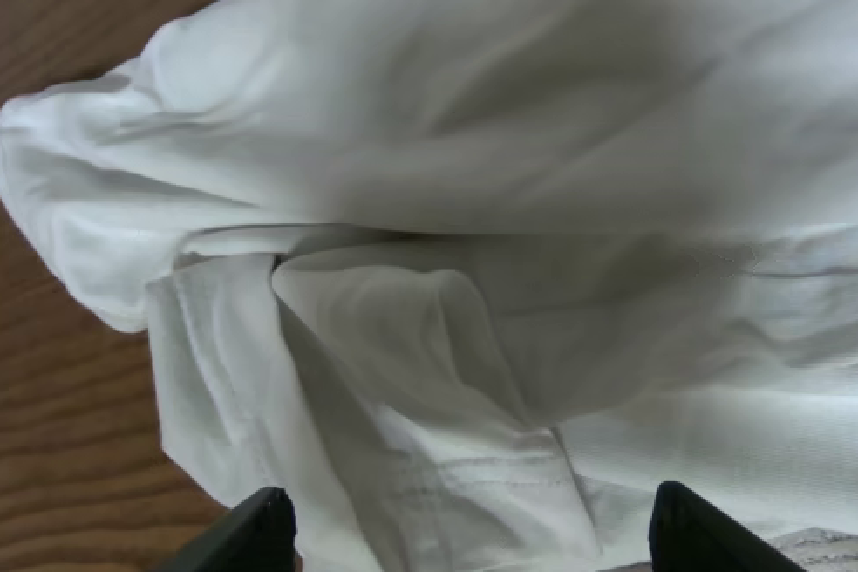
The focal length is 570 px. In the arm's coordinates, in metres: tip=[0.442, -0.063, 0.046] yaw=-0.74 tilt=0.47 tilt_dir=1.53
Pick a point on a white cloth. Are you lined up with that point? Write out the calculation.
White cloth: at (543, 255)
Where the gripper would land: (494, 460)
Offset right in the image ≈ 0.006 m
Offset up in the image ≈ 0.044 m
Image right, in the arm's axes = (cos(yaw), sin(yaw)) = (cos(-0.74), sin(-0.74)) = (0.738, -0.674)
Image up, in the arm's axes = (-sin(yaw), cos(yaw)) = (0.674, 0.738)
Move = offset right × image right + offset up × image up = 0.006 × (0.738, -0.674) + 0.044 × (0.674, 0.738) = (0.034, 0.028) m
New position = tip + move = (0.442, -0.063) + (0.034, 0.028) = (0.476, -0.035) m
Length of the move = √(0.034² + 0.028²) = 0.044 m
Lined up (within 0.02 m)? 0.044 ≥ 0.02, so no
